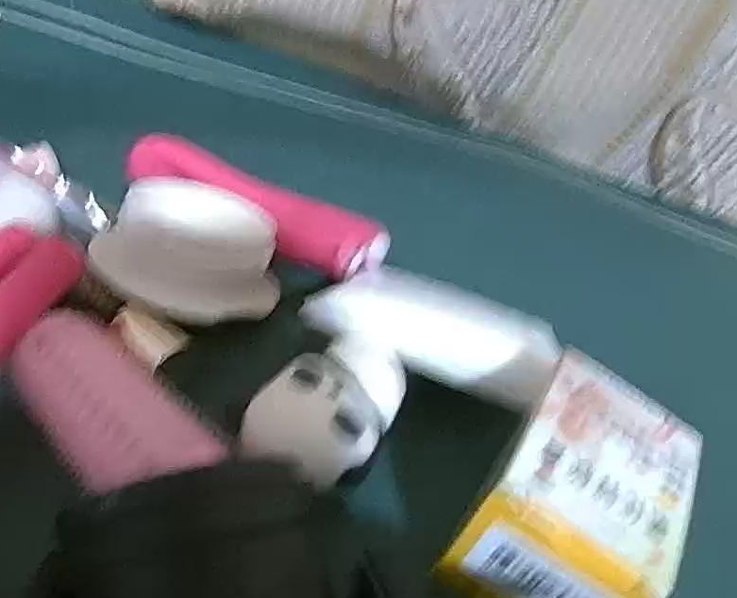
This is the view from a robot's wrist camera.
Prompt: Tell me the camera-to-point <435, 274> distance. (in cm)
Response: approximately 23.0 centimeters

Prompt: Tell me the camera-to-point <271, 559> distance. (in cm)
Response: approximately 8.5 centimeters

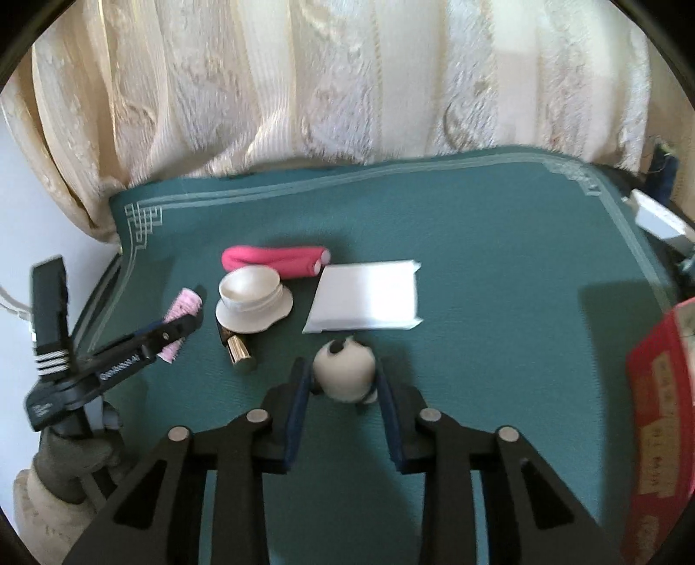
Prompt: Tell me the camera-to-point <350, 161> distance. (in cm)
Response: approximately 32.4 centimeters

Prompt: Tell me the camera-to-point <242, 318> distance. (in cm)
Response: approximately 18.7 centimeters

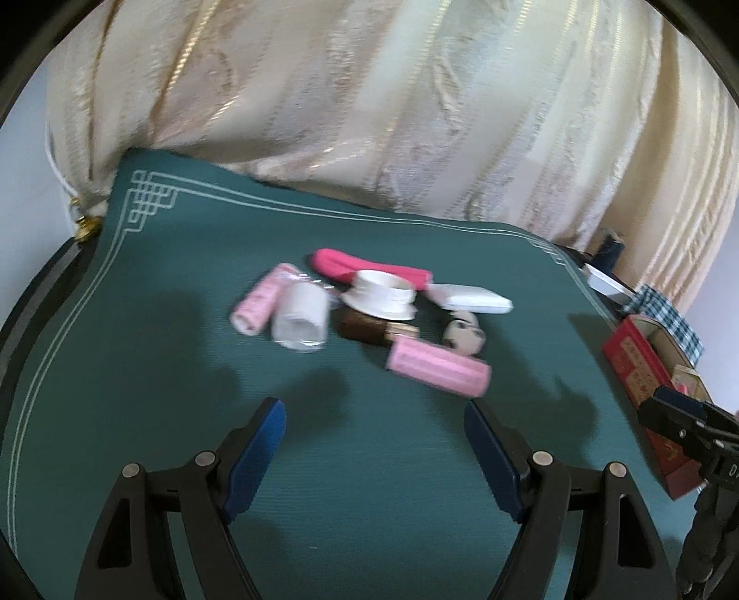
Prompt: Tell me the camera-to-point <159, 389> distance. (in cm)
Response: approximately 15.6 centimeters

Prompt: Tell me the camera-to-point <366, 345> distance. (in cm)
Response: approximately 22.5 centimeters

